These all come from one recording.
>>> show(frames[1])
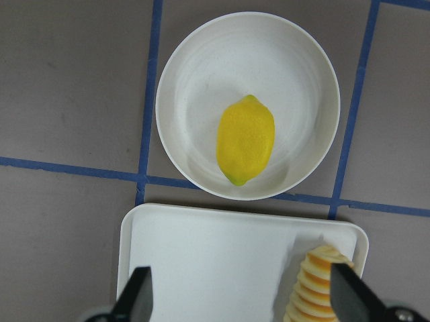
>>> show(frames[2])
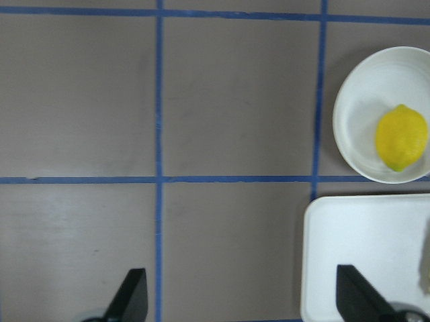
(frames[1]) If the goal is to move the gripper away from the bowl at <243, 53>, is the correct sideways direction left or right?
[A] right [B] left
[B] left
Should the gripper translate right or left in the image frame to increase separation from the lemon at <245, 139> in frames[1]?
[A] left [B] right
[A] left
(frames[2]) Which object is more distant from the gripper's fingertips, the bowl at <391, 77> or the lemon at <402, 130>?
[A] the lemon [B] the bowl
[B] the bowl
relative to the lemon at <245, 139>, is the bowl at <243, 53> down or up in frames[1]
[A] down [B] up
[B] up
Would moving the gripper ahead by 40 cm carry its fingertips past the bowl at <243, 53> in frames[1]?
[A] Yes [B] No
[A] Yes
